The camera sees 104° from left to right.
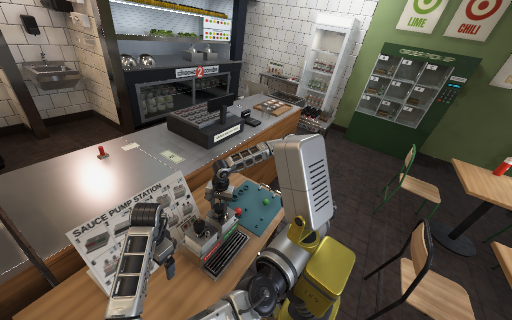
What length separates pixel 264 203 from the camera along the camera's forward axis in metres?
1.136

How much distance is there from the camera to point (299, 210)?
55.5 cm

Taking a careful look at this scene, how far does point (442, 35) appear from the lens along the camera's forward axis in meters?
3.059

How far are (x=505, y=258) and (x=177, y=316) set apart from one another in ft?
5.786

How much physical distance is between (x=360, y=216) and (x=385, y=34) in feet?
10.146

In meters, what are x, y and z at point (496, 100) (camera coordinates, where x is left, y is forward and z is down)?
(-3.602, 3.041, -0.891)

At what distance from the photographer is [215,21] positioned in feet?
12.033

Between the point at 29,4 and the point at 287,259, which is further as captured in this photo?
the point at 29,4

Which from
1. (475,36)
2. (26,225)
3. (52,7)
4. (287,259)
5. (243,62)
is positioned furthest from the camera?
(243,62)

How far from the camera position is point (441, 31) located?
9.999 feet

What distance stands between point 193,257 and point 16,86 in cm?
309.6

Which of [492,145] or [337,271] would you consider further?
[492,145]

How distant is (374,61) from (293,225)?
413.0 cm

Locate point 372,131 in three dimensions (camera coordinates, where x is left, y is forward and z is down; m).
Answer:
(-2.164, 3.771, -0.529)

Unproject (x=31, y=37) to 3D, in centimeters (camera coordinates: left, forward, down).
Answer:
(270.6, 244.7, -147.6)

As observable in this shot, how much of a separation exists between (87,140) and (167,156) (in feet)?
7.712

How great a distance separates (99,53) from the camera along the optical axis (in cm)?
252.9

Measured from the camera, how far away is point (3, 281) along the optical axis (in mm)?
637

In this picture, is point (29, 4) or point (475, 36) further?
point (475, 36)

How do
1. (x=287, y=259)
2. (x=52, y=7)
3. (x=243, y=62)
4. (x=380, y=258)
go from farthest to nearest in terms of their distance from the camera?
(x=243, y=62)
(x=52, y=7)
(x=380, y=258)
(x=287, y=259)

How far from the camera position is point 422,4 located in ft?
9.918

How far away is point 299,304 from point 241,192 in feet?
2.204

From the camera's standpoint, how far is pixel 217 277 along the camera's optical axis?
79.4cm
